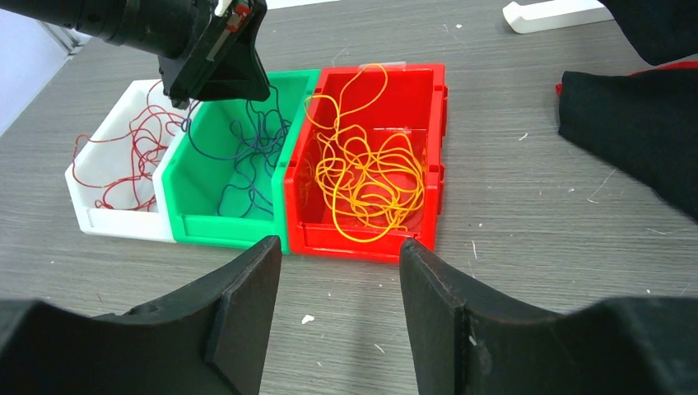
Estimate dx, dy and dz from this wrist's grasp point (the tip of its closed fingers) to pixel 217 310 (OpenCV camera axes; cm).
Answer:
(-2.5, 0.6, -7.1)

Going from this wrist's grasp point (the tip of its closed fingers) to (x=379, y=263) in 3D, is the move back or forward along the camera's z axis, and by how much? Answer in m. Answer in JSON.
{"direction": "forward", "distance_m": 0.166}

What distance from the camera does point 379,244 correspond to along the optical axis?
0.279 metres

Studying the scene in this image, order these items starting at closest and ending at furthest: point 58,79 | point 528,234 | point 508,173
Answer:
1. point 528,234
2. point 508,173
3. point 58,79

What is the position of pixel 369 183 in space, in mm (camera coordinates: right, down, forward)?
(24, -18, 342)

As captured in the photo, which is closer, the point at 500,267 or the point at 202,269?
the point at 500,267

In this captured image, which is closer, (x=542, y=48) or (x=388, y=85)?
(x=388, y=85)

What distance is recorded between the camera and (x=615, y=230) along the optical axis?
0.941 feet

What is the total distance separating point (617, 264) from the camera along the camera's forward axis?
273 mm

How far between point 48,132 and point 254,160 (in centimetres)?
39.0

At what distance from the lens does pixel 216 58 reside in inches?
9.48

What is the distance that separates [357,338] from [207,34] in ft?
0.799

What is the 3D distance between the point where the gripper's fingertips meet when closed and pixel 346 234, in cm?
12.8

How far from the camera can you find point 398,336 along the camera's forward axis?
278mm

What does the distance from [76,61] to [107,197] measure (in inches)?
18.05

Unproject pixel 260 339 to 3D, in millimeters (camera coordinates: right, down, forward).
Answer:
(-27, 44, 115)

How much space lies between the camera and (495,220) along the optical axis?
0.314m

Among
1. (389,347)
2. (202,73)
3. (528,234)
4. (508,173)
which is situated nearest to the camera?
(202,73)

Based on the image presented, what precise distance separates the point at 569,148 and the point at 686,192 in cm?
9.2

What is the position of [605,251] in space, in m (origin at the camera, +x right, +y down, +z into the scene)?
(0.207, 0.039, 0.279)

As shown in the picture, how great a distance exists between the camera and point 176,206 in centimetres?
32.7

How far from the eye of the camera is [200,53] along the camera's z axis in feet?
0.760

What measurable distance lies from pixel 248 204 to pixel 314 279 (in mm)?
118

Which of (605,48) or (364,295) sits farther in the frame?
(605,48)

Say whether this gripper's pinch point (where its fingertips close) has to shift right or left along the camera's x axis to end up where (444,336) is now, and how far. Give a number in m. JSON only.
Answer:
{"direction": "right", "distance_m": 0.026}

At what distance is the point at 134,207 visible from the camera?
416 mm

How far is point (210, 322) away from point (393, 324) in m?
0.233
